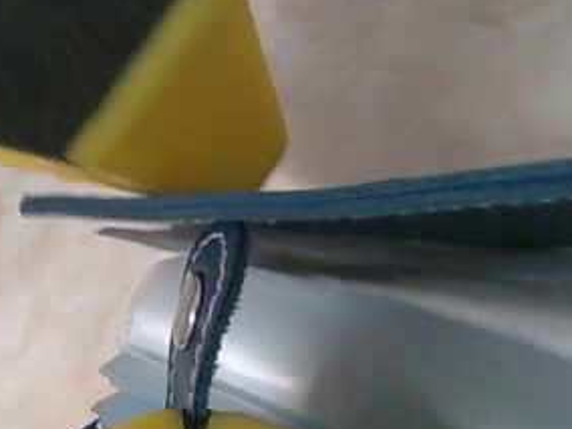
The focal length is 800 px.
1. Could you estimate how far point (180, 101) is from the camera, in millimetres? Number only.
106
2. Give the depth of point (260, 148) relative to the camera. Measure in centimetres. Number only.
12.3
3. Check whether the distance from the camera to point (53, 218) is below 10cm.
no
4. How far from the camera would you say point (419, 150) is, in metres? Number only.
0.184
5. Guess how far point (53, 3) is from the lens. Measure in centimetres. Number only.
9.7
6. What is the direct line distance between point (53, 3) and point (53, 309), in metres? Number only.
0.152
